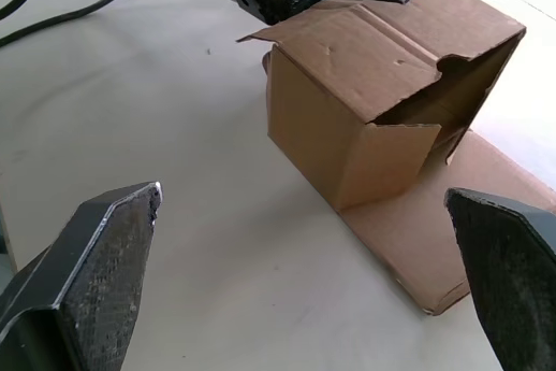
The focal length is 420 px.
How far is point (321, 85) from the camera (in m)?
0.182
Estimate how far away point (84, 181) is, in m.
0.240
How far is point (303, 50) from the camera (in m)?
0.193
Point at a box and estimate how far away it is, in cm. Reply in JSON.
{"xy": [378, 86], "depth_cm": 17.8}
